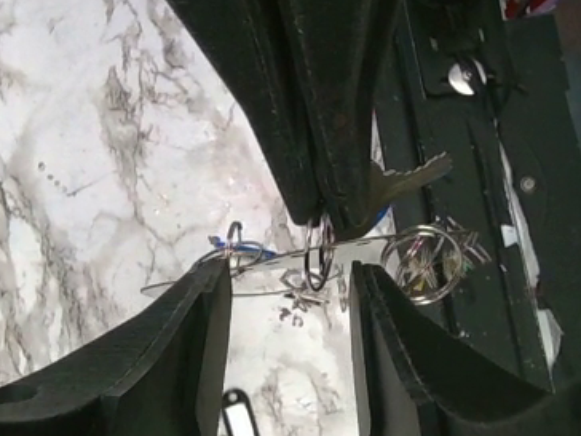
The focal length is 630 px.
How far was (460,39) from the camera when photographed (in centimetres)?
49.3

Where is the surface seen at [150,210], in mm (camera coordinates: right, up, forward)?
(-110, 7, 501)

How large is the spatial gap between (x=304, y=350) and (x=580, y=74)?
1.014ft

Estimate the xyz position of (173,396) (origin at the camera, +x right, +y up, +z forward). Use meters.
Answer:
(-0.019, -0.028, 0.101)

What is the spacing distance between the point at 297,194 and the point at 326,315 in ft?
1.12

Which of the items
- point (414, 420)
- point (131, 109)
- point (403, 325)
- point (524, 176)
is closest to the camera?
point (414, 420)

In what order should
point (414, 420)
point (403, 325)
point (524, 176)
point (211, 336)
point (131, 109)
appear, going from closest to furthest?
point (414, 420)
point (403, 325)
point (211, 336)
point (524, 176)
point (131, 109)

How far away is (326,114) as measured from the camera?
0.12m

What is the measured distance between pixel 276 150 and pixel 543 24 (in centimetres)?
44.1

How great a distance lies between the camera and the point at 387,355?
0.10m

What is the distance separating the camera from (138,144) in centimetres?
51.1

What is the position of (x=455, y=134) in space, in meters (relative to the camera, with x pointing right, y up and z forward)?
(0.131, 0.066, 0.489)

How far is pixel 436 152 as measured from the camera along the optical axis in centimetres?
48.8

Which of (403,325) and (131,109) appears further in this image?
(131,109)

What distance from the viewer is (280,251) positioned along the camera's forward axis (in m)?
0.49

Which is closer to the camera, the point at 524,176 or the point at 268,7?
the point at 268,7

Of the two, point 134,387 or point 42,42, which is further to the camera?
point 42,42

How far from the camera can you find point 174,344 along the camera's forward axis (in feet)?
0.33

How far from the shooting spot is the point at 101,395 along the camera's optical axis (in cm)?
7.5

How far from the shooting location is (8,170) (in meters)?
0.52

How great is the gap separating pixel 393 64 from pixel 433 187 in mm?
109

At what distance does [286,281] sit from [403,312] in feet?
1.20

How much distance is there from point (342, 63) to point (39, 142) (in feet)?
1.51
